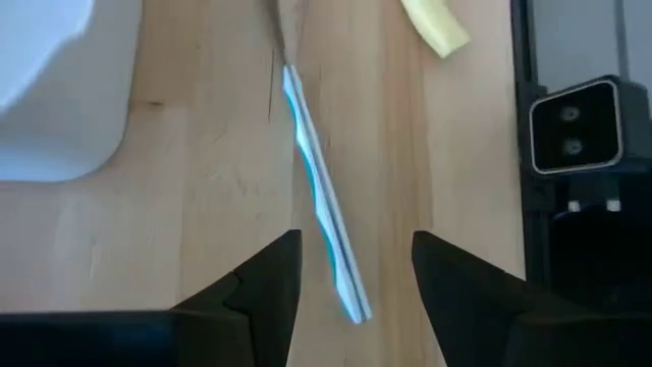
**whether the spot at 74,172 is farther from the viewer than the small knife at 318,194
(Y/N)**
N

